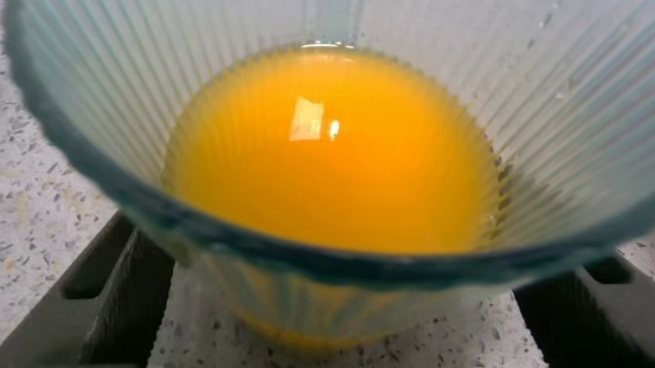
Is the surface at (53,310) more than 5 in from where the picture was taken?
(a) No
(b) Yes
a
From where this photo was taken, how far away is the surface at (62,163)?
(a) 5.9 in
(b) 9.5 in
a
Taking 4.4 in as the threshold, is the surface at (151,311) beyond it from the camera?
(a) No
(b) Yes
a
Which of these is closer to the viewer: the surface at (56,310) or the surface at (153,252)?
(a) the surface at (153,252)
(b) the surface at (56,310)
b
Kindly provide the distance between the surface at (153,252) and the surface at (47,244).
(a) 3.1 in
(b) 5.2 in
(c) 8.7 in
a
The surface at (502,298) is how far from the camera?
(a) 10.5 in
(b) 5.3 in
b
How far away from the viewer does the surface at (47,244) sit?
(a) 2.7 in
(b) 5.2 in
b
